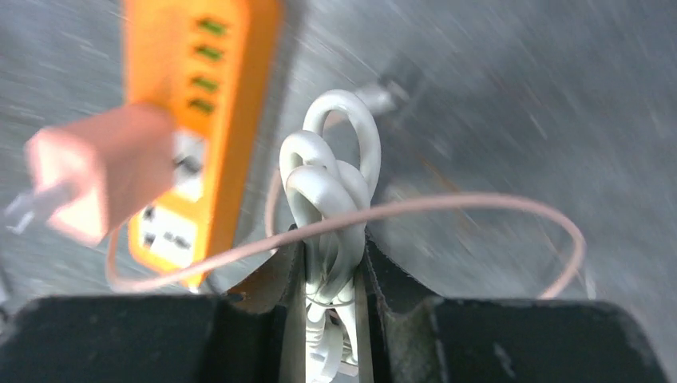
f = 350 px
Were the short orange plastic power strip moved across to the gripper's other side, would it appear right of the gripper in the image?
yes
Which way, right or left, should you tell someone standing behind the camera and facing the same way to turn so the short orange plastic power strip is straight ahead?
left
